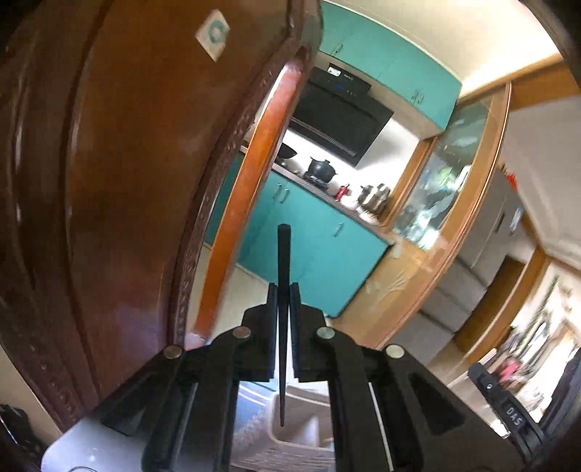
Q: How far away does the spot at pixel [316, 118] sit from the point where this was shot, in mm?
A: 1636
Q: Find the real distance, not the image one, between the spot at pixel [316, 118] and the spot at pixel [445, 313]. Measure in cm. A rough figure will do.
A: 187
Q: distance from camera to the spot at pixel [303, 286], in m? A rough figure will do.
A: 1.58
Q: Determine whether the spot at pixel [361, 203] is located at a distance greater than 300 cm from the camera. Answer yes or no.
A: no
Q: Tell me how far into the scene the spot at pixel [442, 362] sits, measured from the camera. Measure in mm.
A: 1923
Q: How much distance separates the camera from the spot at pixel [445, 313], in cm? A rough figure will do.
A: 131
